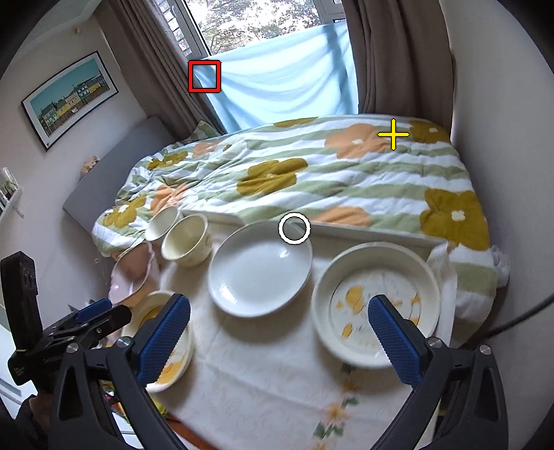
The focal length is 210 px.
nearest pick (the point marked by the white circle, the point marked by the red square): The point marked by the white circle
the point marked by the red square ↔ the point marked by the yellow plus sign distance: 1.42 m
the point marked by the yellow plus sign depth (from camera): 0.78 m
